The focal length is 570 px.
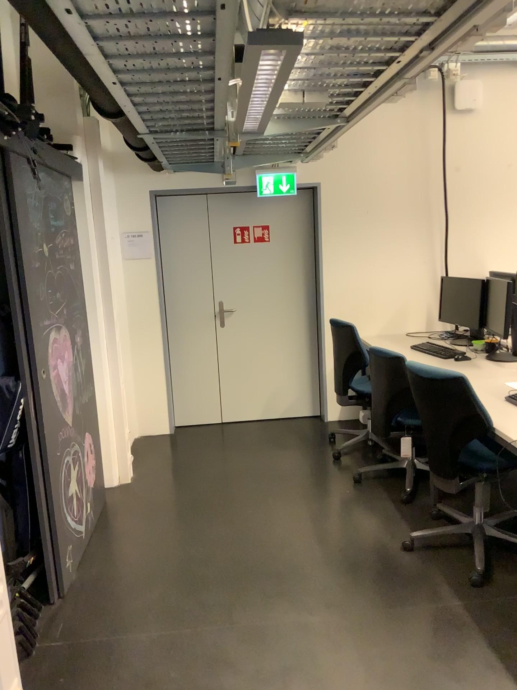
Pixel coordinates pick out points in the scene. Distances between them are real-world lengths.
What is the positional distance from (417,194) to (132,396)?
2851 mm

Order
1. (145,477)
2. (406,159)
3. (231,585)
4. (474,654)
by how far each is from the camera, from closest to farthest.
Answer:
1. (474,654)
2. (231,585)
3. (145,477)
4. (406,159)

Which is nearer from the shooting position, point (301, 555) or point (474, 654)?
point (474, 654)

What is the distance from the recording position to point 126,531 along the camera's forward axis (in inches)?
128

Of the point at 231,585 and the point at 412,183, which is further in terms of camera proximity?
the point at 412,183

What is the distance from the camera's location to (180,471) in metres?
4.03

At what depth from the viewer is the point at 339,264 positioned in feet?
15.7

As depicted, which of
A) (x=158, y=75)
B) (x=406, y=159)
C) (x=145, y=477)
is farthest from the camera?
(x=406, y=159)

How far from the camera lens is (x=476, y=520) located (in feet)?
8.79

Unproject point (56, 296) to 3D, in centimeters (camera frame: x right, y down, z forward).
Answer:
(-100, -20, 285)

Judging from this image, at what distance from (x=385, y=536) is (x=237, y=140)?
2207 mm

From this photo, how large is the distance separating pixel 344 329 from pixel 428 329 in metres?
1.19

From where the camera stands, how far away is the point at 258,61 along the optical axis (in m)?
1.69

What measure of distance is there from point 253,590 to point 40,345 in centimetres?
148

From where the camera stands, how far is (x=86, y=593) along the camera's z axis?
2.70 metres

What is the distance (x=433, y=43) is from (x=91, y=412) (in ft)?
8.77

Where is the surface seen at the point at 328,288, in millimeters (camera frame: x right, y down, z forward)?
(596, -410, 4801)

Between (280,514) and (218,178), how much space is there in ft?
8.58

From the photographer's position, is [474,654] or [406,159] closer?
[474,654]

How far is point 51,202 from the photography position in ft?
9.23

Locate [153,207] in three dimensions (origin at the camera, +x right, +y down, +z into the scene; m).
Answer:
(-0.85, -1.06, 4.70)

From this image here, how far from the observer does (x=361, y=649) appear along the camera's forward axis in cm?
224

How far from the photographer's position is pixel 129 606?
8.43 ft
